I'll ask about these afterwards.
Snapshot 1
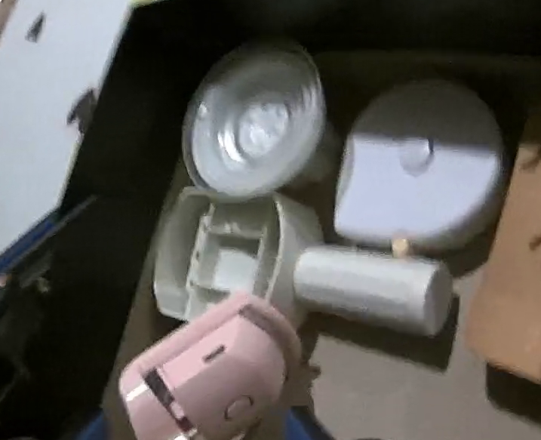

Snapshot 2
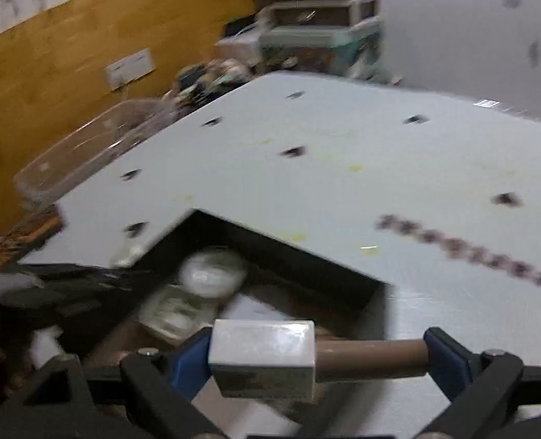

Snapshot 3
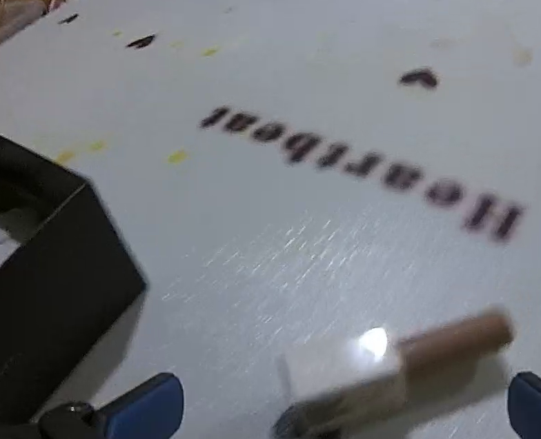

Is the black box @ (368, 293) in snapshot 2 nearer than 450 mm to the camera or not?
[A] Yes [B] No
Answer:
[A]
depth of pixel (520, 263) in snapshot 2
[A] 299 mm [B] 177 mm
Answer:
[A]
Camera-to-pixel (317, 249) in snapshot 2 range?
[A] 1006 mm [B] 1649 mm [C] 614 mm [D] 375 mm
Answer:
[D]
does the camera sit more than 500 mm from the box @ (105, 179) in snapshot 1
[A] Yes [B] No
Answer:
[B]
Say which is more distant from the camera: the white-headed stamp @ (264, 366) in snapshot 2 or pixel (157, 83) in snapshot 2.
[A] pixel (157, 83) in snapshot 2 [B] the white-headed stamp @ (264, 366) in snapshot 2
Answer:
[A]
